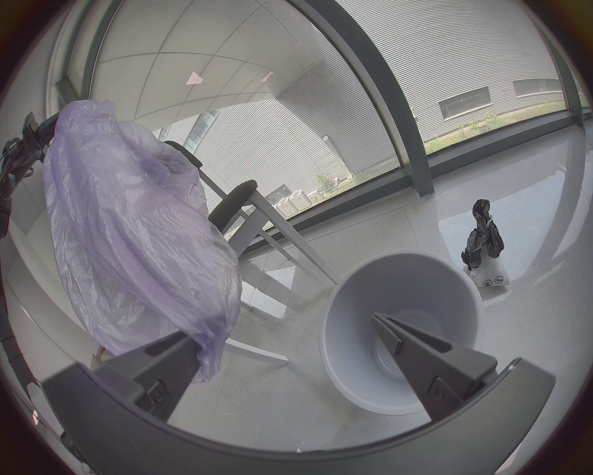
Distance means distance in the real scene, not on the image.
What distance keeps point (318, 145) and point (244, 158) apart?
0.367 metres

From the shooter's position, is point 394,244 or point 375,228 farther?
point 375,228

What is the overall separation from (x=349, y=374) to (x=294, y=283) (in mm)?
506

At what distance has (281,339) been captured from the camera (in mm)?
527

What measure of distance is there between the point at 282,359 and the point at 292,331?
0.109 meters

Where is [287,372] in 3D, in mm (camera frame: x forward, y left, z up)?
(418, 24, -426)

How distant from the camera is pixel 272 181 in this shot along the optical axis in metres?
0.793

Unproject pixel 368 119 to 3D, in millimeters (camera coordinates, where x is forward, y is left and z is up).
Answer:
(486, -276, 447)

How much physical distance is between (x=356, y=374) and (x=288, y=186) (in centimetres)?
78.1

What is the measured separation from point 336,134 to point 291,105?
21.1cm

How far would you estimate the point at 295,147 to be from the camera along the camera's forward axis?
2.102ft

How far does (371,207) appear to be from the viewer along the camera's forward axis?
2.178ft

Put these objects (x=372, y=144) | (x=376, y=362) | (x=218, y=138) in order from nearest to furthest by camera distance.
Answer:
(x=376, y=362), (x=372, y=144), (x=218, y=138)

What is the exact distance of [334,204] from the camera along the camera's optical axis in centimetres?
75.5

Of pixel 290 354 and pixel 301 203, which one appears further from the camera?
pixel 301 203

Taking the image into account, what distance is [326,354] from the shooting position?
0.196 meters

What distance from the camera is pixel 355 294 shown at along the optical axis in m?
0.279

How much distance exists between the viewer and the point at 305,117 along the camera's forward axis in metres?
0.537

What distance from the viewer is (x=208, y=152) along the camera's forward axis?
0.727m

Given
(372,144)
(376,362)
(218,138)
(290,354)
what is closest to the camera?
(376,362)

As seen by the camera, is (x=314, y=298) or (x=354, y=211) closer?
(x=314, y=298)

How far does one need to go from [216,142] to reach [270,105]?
33.6cm

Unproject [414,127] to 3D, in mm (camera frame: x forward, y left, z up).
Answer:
(347, -358, 329)
